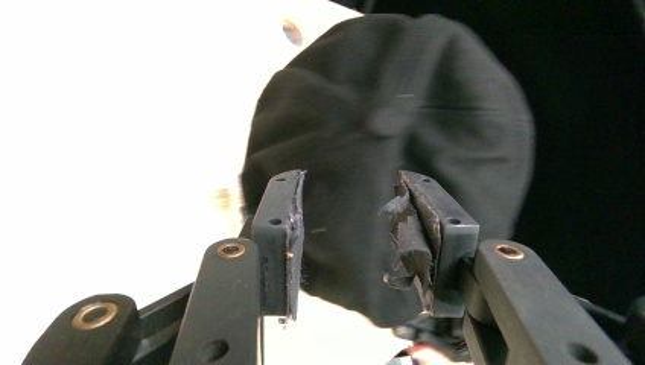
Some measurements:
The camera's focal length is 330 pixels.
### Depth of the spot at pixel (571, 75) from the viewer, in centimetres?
It's 94.5cm away.

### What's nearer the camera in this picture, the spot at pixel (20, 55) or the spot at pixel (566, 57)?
The spot at pixel (20, 55), I think.

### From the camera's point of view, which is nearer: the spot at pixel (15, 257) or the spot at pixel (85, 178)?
Closer: the spot at pixel (15, 257)

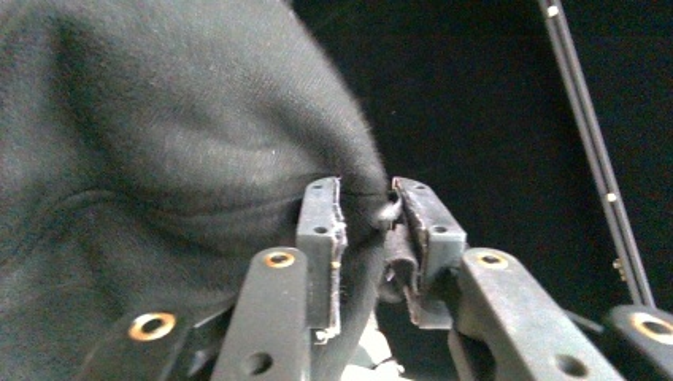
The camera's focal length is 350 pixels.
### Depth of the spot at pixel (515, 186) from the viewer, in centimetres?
It's 100.3cm away.

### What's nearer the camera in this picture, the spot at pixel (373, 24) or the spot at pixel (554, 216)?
The spot at pixel (554, 216), I think.

